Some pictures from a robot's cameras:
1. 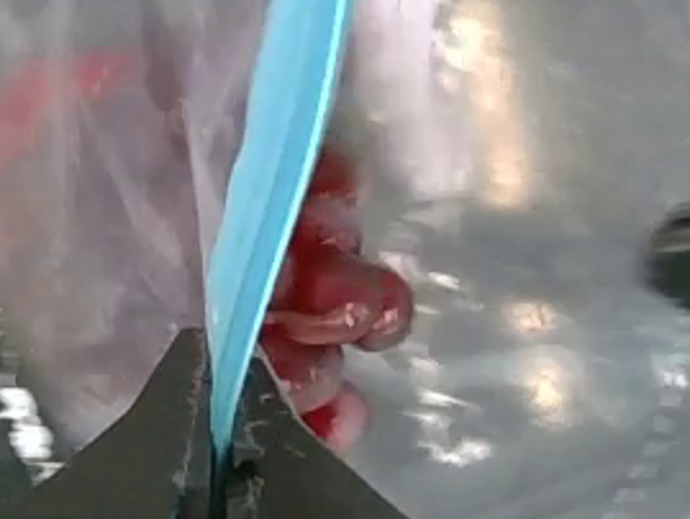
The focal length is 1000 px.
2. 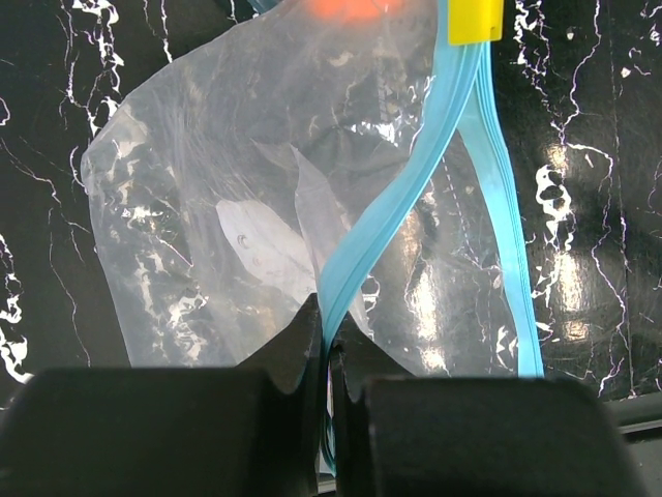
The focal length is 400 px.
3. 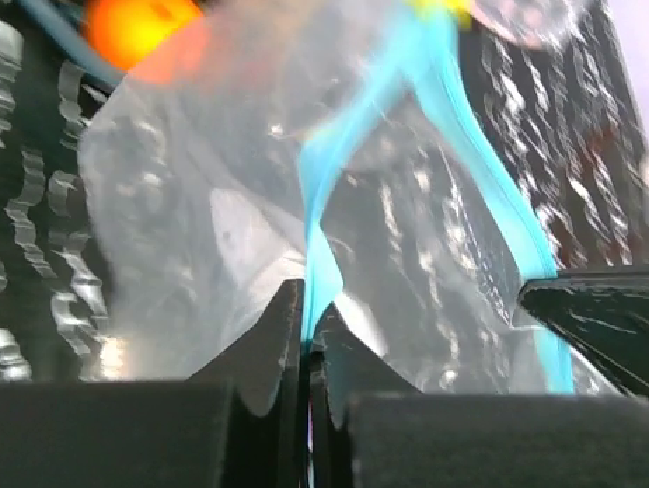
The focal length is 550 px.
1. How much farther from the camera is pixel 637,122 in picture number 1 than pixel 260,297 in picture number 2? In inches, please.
5.2
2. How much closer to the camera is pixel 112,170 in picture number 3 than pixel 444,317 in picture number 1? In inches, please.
2.8
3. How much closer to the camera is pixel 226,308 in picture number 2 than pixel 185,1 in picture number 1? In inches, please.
1.8
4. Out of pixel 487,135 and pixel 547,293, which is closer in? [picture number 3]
pixel 547,293
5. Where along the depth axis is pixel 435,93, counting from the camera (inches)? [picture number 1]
15.9
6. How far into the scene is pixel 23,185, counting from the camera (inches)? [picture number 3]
13.2
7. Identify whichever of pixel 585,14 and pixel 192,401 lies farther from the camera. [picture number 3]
pixel 585,14
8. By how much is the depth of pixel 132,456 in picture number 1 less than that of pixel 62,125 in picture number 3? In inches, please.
10.3
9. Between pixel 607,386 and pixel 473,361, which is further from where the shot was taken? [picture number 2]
pixel 473,361
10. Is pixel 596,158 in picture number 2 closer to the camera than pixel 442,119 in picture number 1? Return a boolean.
True
